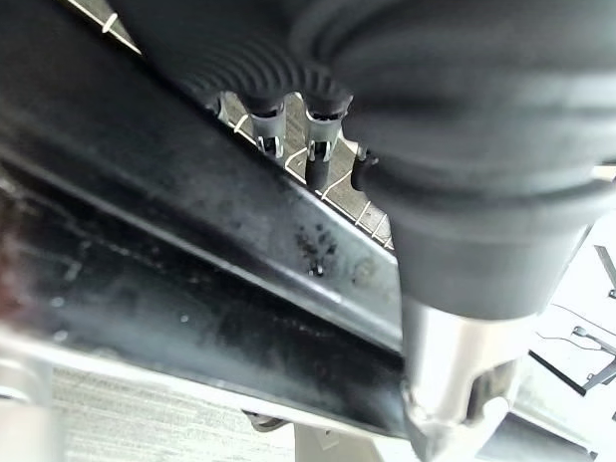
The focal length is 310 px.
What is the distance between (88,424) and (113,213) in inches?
30.17

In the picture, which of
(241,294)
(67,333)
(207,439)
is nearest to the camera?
(67,333)

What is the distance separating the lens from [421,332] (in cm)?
7.6

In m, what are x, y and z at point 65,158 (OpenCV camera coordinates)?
(-0.050, -0.015, 0.067)

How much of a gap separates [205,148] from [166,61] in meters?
0.021

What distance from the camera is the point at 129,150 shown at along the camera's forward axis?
2.94 inches

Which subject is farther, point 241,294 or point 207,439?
point 207,439

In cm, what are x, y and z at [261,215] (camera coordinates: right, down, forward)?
(-1.3, -0.4, 8.9)

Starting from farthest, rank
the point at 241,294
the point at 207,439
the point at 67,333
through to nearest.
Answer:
the point at 207,439, the point at 241,294, the point at 67,333

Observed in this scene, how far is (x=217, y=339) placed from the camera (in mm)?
77

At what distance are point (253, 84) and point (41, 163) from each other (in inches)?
1.93

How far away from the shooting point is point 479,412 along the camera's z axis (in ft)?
0.253

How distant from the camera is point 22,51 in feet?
0.215

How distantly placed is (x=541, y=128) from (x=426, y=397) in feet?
0.224

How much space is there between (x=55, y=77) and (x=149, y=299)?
0.051 metres

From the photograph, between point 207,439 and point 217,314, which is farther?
point 207,439

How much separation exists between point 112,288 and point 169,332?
0.015 meters

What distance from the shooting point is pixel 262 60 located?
0.071m

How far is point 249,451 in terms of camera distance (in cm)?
77.8

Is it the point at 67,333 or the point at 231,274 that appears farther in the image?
the point at 231,274

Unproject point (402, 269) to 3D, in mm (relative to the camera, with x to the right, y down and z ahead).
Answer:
(23, 9, 75)

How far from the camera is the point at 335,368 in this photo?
0.093 meters

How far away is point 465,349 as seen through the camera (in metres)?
0.071
